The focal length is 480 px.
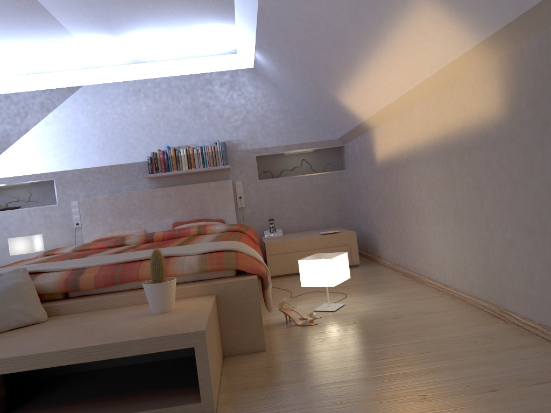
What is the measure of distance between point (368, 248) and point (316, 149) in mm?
1373

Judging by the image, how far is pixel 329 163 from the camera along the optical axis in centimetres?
550

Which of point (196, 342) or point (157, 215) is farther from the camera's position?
point (157, 215)

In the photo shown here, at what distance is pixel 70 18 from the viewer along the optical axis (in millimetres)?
3870

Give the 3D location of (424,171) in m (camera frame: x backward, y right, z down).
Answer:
(-3.15, 0.98, -0.23)

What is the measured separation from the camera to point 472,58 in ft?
7.50

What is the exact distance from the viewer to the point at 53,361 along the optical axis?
1.62m

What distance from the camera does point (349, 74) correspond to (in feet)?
11.6

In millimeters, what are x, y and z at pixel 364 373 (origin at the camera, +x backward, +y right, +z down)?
(-1883, 349, 659)

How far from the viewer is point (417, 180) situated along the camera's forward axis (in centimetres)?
330

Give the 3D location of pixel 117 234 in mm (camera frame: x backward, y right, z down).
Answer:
(-5054, -1673, 294)

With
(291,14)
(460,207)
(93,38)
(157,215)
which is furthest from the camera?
(157,215)

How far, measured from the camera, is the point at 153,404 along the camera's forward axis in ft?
5.54

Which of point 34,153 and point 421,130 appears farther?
point 34,153

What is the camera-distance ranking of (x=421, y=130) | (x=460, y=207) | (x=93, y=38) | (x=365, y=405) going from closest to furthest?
1. (x=365, y=405)
2. (x=460, y=207)
3. (x=421, y=130)
4. (x=93, y=38)

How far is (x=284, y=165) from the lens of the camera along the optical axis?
5650 millimetres

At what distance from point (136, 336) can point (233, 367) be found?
604 millimetres

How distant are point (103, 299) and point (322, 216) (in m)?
3.41

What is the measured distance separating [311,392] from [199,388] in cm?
42

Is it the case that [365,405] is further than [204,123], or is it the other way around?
[204,123]

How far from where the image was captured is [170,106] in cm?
526

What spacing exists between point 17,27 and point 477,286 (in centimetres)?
396

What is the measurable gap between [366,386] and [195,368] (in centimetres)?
72
